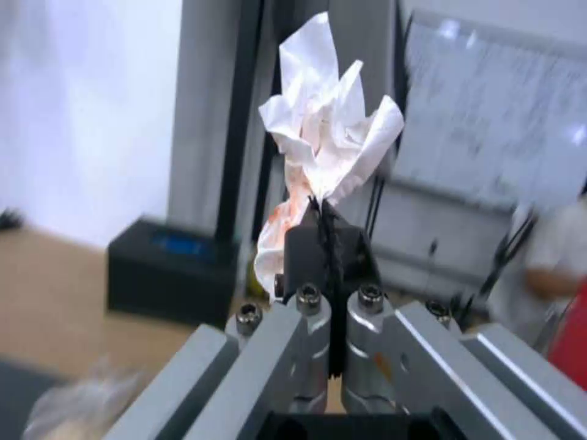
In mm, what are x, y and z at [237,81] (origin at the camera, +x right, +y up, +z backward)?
(-126, 237, -667)

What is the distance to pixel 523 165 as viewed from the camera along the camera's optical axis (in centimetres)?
251.9

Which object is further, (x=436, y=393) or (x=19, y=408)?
(x=19, y=408)

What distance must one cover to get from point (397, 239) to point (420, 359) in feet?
9.58

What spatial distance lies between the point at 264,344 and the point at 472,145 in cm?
290.0

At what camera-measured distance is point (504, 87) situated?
2389mm

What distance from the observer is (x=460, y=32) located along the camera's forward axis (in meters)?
2.32

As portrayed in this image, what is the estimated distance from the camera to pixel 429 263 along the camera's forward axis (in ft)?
9.37

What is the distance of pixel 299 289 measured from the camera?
10.2 centimetres

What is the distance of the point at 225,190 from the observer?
722 mm

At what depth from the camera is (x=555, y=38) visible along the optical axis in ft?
7.51

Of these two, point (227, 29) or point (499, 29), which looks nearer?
point (227, 29)

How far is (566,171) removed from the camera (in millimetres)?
2507

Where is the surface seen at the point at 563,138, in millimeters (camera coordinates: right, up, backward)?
(2215, 529, -2456)

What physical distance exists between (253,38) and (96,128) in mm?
349

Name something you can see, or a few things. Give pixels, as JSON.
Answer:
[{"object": "pinched tissue", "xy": [324, 147]}]

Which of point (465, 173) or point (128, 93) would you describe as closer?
point (128, 93)

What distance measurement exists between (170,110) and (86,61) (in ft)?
0.60
